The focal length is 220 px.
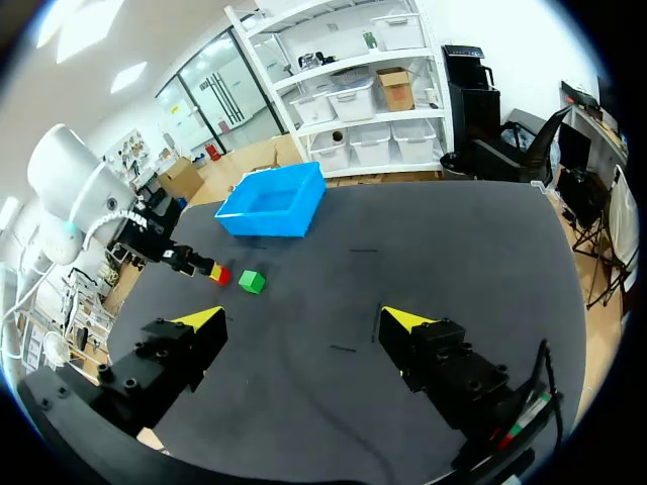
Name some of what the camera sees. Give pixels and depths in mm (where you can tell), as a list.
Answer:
- red cube (220, 276)
- blue box (274, 200): 547 mm
- green cube (251, 282): 349 mm

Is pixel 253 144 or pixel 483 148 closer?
pixel 483 148

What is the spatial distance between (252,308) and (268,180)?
0.34m

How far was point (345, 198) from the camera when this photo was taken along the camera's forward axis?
0.45 meters

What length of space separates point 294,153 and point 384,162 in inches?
57.43

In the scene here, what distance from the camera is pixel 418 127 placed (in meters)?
1.26

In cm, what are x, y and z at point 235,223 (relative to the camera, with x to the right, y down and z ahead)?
(-17.2, -2.8, 46.1)

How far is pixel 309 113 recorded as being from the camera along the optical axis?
1349 millimetres

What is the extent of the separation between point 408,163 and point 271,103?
268.4cm

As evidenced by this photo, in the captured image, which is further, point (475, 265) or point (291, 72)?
point (291, 72)

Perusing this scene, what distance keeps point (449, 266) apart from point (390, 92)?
1.20m

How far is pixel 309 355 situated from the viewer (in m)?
0.26

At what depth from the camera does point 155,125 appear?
342.9cm

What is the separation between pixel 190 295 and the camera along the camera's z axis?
428 millimetres

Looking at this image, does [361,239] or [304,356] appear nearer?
[304,356]

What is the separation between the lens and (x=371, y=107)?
1.10 meters

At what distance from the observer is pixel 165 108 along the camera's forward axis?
3.25 metres

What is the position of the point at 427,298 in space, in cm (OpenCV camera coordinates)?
(15.3, 8.3, 24.6)
